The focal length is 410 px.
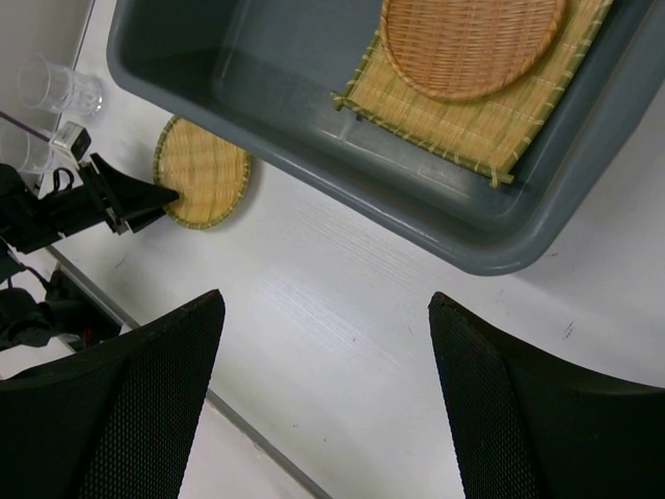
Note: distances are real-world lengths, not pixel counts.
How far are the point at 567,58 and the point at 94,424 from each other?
0.447 m

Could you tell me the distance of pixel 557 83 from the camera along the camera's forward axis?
0.380 m

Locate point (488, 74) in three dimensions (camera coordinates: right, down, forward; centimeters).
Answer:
(14.3, -16.8, 39.5)

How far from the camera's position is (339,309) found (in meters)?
0.505

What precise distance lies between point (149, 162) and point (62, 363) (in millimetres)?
631

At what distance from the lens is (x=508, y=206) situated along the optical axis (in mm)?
414

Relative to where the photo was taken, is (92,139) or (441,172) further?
(92,139)

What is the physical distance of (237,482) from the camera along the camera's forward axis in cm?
57.3

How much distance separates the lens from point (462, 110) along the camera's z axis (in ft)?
1.383

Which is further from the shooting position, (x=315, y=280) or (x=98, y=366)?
(x=315, y=280)

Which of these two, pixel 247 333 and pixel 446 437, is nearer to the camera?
pixel 446 437

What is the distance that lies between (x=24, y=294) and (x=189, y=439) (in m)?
0.672

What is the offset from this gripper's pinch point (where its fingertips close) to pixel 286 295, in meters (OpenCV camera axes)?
(-0.067, 0.045, 0.388)

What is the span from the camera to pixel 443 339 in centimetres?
12.9

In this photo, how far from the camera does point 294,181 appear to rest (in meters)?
0.530

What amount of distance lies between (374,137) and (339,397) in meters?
0.319

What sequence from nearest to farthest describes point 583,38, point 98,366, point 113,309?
point 98,366 < point 583,38 < point 113,309

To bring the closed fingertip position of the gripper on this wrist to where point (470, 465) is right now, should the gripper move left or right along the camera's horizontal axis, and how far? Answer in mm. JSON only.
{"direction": "right", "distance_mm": 38}

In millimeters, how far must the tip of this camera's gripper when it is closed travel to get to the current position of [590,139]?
218

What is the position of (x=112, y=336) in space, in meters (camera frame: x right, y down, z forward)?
(-0.382, 0.149, 0.674)

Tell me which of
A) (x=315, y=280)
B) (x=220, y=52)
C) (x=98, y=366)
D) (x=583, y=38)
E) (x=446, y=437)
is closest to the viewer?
(x=98, y=366)

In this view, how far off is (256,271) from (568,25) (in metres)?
0.445

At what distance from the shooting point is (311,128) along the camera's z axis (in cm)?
50.8

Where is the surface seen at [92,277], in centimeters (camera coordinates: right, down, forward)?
(-43.6, 5.3, 70.8)

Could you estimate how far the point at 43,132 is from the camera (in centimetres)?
74.4

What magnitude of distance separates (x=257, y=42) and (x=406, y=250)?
342 millimetres

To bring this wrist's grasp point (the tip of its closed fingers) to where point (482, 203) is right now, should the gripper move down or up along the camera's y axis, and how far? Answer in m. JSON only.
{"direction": "up", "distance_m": 0.064}
